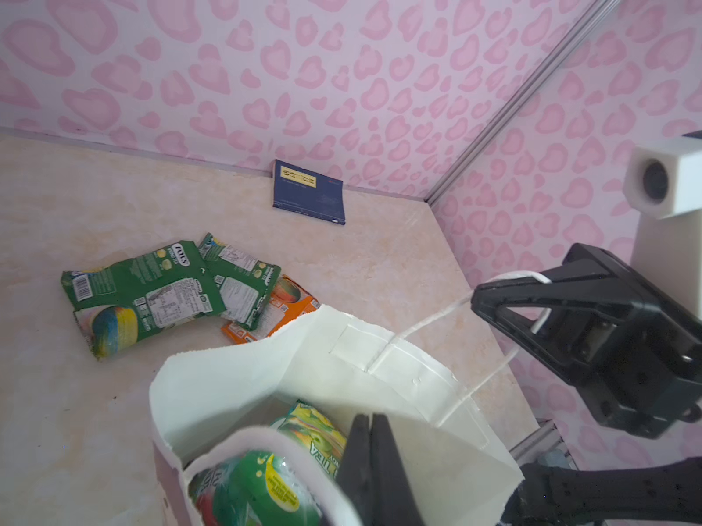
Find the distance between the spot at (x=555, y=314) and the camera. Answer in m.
About 0.187 meters
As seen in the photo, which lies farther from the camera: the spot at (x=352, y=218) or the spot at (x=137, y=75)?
The spot at (x=352, y=218)
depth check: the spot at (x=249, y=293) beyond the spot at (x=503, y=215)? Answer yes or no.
No
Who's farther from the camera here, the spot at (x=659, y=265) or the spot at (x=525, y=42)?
The spot at (x=525, y=42)
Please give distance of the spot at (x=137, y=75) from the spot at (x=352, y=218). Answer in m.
About 0.492 meters
